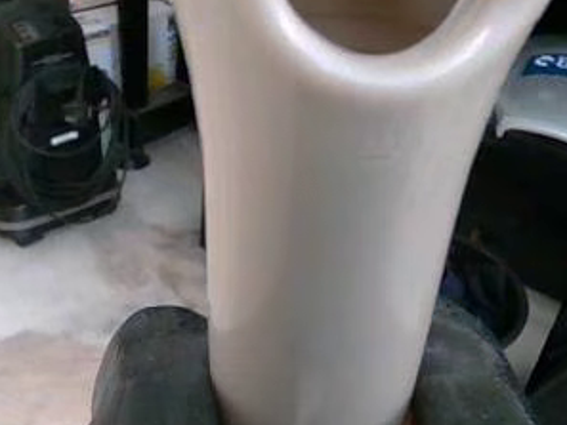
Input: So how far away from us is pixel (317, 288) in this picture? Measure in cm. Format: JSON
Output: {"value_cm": 6.4}
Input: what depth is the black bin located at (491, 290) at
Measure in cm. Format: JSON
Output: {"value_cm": 99.7}
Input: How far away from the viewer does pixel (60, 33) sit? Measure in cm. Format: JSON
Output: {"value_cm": 128.0}
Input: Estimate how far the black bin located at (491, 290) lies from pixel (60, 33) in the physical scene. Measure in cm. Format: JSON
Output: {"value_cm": 79.0}
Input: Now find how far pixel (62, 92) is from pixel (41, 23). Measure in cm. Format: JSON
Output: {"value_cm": 11.2}
